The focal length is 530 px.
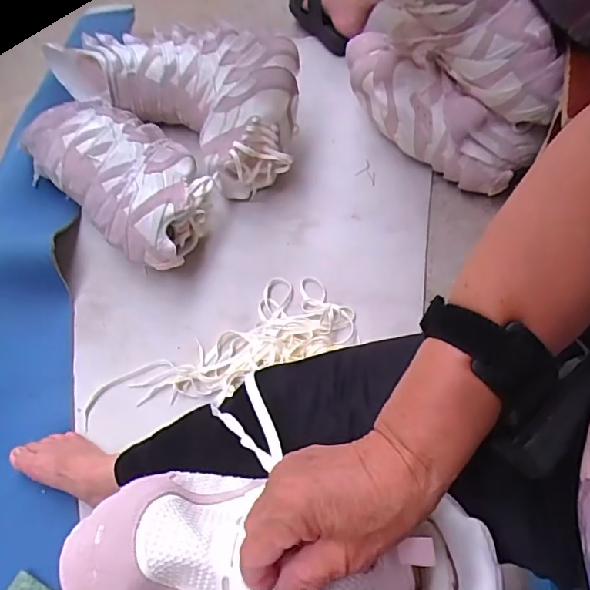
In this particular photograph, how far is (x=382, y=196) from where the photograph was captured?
0.91 metres

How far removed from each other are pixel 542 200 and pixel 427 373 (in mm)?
105

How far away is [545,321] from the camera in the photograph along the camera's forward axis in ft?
0.88

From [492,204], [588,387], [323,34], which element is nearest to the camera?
[588,387]

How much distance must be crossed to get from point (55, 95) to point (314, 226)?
20.84 inches

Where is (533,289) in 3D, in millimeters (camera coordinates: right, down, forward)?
(120, -3, 266)

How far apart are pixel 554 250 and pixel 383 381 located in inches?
6.43

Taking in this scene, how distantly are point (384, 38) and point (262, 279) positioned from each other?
1.456 ft

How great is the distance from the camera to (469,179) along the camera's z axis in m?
0.88

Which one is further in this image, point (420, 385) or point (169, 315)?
point (169, 315)

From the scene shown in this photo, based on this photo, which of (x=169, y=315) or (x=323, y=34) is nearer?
(x=169, y=315)

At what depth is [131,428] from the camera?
732mm

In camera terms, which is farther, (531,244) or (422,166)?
(422,166)

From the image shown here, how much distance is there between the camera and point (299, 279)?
0.84m

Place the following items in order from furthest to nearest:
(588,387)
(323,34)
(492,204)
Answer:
(323,34)
(492,204)
(588,387)

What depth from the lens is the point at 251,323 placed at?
0.81 meters

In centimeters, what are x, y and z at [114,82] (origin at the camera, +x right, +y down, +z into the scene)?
(-30.3, -35.6, 88.2)

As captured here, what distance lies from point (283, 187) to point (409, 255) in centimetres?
24.4

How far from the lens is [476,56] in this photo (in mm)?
751

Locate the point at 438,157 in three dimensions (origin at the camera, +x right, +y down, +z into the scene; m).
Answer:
(0.245, -0.234, 0.896)

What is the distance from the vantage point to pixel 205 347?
2.618 ft

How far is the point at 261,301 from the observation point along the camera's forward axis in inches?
32.25

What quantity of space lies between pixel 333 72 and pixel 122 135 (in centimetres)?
44.0
